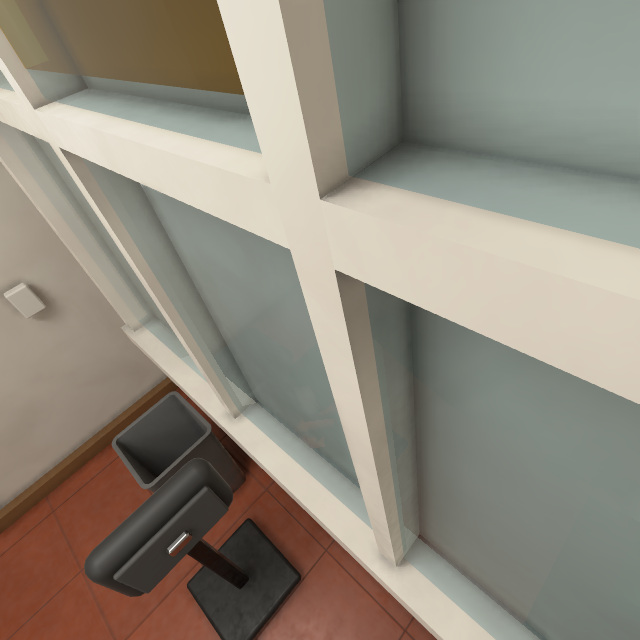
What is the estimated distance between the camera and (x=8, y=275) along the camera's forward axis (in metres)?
1.871

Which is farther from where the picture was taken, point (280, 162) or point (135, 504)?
point (135, 504)

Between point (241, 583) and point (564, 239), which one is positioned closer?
point (564, 239)

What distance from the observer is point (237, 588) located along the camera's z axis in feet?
5.976

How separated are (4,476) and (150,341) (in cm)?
125.0

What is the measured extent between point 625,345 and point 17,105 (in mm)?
1088

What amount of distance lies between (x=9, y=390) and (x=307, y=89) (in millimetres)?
2468

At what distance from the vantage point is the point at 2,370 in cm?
201.4

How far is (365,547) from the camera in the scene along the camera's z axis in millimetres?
1147

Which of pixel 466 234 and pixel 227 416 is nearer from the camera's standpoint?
pixel 466 234

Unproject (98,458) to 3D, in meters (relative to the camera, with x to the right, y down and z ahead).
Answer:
(-1.384, 0.866, 2.509)

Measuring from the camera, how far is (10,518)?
2286 mm

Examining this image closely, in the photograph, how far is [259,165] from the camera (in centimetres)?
38.1

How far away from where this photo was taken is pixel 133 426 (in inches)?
76.63

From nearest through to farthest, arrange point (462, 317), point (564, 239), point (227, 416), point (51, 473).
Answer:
point (564, 239) → point (462, 317) → point (227, 416) → point (51, 473)

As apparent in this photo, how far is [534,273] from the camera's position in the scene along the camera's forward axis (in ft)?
0.726

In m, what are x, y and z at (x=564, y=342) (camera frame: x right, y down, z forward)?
(0.144, 0.013, 0.236)

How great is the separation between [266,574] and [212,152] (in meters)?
1.953

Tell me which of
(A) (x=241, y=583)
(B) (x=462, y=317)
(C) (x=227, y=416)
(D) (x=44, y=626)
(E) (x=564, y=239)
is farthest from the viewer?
(D) (x=44, y=626)

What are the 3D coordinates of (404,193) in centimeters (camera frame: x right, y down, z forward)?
(6.2, -9.4, 29.7)

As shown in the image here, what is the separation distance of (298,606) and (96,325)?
1769mm

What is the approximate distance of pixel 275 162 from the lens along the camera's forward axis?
1.064ft

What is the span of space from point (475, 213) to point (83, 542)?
2.657m
